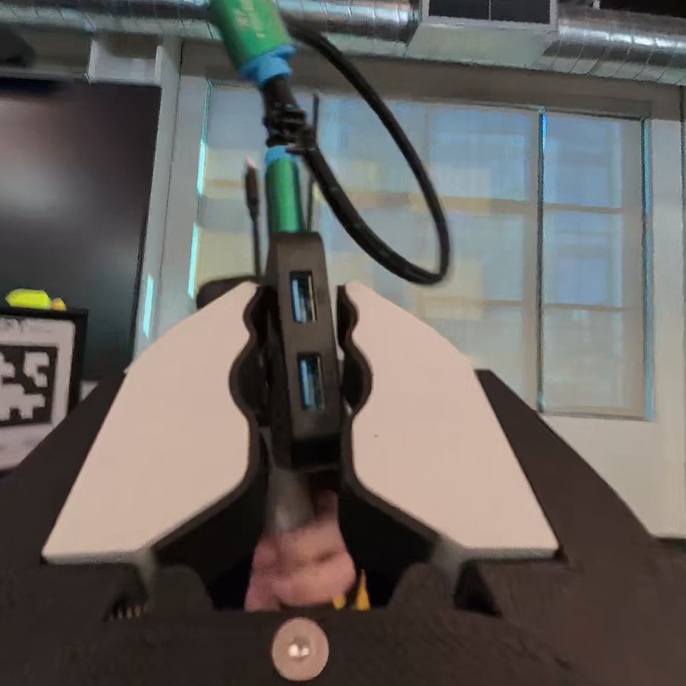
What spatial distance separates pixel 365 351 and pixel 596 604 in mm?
55

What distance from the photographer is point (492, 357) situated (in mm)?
3192

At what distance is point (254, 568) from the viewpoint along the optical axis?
22.6cm

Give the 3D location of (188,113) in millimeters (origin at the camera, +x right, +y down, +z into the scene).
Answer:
(-994, -1477, 2902)

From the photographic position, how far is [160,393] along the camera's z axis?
8.8cm

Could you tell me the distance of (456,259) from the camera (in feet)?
10.443

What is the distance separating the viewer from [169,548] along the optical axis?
0.212 feet

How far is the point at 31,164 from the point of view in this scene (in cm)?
134.8

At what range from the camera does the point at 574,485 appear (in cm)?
7.7

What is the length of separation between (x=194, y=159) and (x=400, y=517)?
324.2 cm

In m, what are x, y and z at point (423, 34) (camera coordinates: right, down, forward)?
(0.386, -1.536, 2.318)

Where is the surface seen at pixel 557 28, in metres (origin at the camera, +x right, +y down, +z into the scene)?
(1.027, -1.531, 2.314)

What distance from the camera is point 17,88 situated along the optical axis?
1.344 metres

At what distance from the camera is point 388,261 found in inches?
6.99
